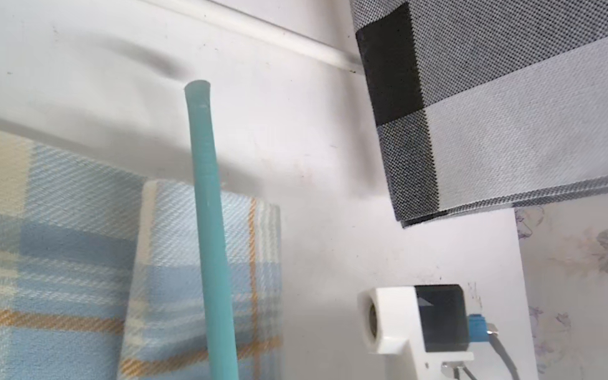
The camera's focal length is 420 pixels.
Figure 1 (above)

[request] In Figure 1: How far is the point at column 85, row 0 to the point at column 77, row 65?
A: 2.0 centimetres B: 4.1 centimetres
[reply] B: 4.1 centimetres
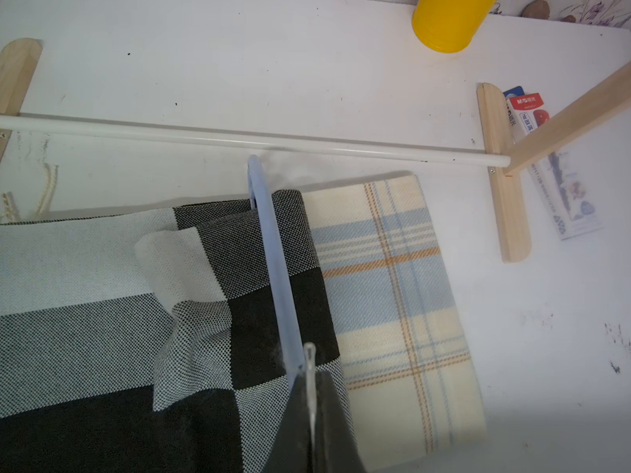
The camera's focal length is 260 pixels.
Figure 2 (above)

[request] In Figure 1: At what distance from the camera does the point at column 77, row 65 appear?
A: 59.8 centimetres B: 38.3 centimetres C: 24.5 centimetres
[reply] C: 24.5 centimetres
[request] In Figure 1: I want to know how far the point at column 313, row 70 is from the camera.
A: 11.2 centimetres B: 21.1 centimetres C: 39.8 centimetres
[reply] C: 39.8 centimetres
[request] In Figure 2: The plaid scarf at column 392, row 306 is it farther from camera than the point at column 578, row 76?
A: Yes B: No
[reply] B: No
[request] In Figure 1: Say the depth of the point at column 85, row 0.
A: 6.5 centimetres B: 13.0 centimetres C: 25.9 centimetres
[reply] C: 25.9 centimetres
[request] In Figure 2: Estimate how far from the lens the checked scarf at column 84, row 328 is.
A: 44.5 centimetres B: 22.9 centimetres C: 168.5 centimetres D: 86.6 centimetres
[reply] B: 22.9 centimetres
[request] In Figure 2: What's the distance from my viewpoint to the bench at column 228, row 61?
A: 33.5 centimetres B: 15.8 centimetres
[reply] A: 33.5 centimetres
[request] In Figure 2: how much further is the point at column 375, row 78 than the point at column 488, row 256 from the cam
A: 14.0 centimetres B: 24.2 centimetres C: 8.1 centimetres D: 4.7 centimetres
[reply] D: 4.7 centimetres
